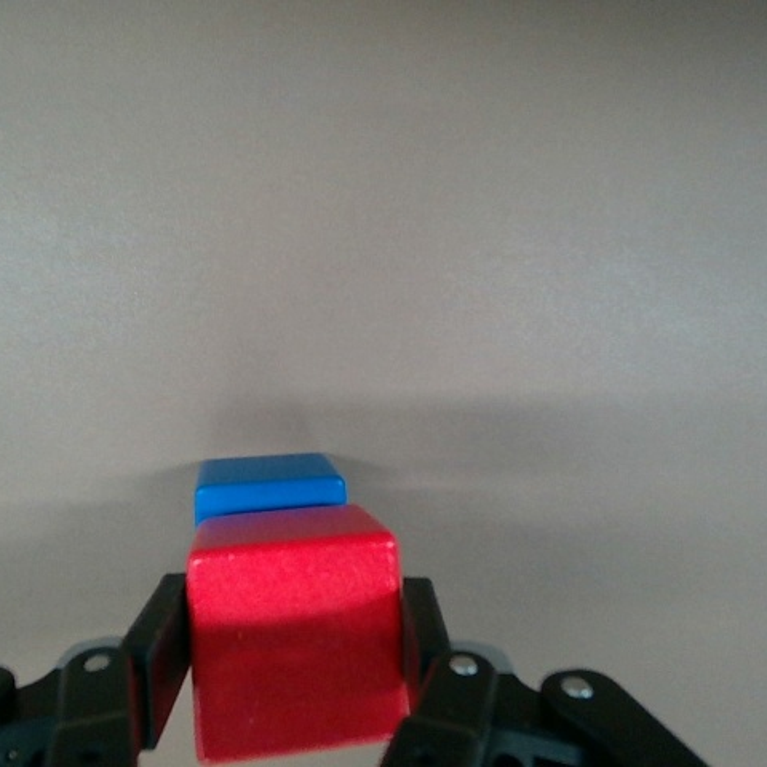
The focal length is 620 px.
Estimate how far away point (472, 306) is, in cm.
25.8
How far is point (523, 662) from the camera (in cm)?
27.2
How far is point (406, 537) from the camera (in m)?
0.260
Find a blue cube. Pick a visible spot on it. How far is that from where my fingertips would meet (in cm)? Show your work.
Where the fingertips would meet: at (302, 611), depth: about 16.4 cm
Blue cube: at (270, 486), depth: about 19.5 cm
Forward = object depth - fingertip depth = 19.5 - 16.4 = 3.1 cm
Right of the fingertips: about -1.2 cm
Down from the fingertips: about -2.8 cm
Distance = sqrt(forward^2 + right^2 + down^2) = sqrt(3.1^2 + (-1.2)^2 + (-2.8)^2) = 4.3 cm
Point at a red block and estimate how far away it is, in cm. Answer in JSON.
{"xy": [294, 651], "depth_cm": 14.3}
